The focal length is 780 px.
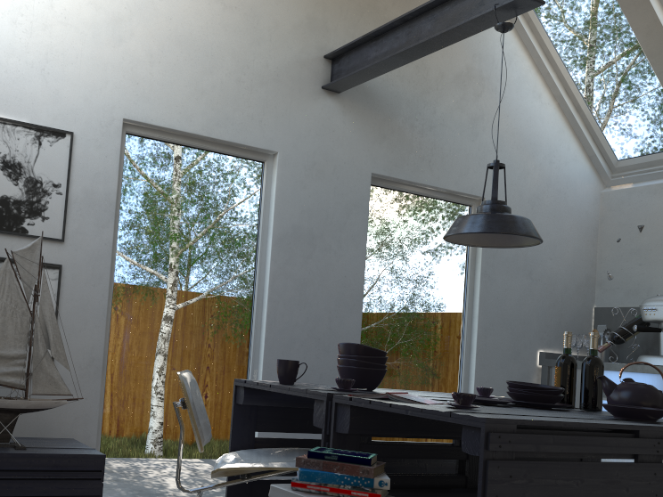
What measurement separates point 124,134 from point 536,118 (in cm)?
317

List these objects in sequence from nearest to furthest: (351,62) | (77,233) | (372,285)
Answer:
(77,233)
(351,62)
(372,285)

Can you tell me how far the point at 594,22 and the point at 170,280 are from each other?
340cm

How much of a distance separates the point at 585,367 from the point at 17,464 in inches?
98.2

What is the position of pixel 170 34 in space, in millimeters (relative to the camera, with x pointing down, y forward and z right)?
(-1198, 4378, -888)

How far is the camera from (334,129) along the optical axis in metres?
4.97

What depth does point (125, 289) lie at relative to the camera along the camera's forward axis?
420 centimetres

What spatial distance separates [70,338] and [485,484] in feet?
7.93

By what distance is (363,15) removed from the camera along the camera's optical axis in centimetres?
516

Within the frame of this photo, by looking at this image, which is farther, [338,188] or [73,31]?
[338,188]

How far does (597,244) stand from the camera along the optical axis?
20.6ft

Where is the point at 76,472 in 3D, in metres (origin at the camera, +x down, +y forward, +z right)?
(0.98, 3.25, -1.12)

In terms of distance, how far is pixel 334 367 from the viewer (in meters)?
4.84

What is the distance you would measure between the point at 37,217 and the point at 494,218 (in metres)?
2.22

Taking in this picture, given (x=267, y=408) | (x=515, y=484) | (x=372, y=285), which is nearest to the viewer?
(x=515, y=484)

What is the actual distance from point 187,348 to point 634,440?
2.48 m

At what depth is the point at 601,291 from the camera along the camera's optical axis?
6.20 meters

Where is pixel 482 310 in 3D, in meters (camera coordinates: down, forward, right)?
(0.43, 5.57, 1.03)

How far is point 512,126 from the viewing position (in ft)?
19.2

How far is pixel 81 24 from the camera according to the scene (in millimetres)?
4087

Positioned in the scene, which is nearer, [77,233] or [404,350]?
[77,233]

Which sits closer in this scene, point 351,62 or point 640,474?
point 640,474

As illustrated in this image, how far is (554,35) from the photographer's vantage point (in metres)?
5.90
